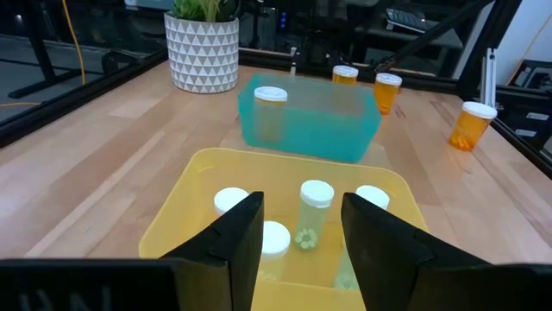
[INFO] the small bottle near (316,191) horizontal side vs hand: right
[INFO] jaw tips to the small bottle near (316,191) forward along the approach axis (mm): 107
